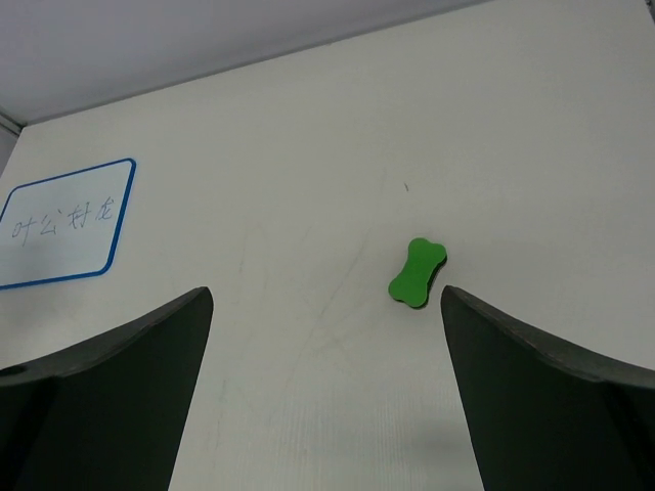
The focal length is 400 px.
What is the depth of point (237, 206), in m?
0.55
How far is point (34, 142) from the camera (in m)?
0.81
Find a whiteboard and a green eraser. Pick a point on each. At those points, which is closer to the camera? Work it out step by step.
Whiteboard: pixel (59, 222), depth ≈ 66.9 cm
Green eraser: pixel (410, 286), depth ≈ 40.9 cm
Comparison: 40.9 < 66.9
Closer to the camera: green eraser
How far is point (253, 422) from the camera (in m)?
0.42
